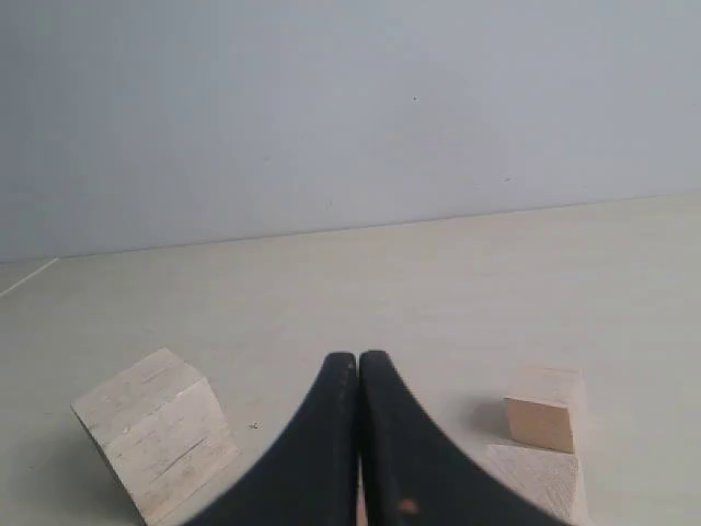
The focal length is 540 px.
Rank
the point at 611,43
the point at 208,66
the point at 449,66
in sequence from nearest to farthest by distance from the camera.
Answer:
the point at 611,43
the point at 449,66
the point at 208,66

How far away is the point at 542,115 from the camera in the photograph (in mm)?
627

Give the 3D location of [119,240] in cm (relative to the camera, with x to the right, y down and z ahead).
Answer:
(-39.8, -0.2, 94.5)

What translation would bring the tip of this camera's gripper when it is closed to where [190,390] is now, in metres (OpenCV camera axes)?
(-0.109, 0.067, 0.246)

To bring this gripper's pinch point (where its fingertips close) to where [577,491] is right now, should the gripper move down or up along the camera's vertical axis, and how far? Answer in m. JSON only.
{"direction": "down", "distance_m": 0.093}

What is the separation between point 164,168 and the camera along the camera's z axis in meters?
0.838

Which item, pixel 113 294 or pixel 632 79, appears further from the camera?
pixel 113 294

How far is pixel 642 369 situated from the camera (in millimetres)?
397

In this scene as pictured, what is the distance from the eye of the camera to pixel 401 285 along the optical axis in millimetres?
595

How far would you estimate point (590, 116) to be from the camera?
2.009ft

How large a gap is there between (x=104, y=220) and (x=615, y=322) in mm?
807

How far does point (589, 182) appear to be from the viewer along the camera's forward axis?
0.650 metres

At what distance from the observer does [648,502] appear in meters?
0.305

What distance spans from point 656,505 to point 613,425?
0.062 metres

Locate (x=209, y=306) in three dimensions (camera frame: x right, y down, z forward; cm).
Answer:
(-17.2, 8.0, 66.8)

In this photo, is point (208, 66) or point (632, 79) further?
point (208, 66)

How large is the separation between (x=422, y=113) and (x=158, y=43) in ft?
1.205

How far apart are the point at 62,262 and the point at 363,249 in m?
0.597

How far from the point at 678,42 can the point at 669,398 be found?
376 mm

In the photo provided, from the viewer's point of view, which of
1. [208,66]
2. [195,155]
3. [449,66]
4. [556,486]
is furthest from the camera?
[195,155]

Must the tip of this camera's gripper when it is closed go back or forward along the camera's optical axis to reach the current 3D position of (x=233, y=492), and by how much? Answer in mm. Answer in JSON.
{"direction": "back", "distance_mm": 51}

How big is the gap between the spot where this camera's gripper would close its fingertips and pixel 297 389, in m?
0.371

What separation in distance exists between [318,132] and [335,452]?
0.672 m

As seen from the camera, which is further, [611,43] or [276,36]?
[276,36]

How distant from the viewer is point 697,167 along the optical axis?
607mm

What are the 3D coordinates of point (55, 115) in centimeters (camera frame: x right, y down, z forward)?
(-45.6, -19.6, 84.6)

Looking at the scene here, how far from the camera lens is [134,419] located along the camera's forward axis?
343mm
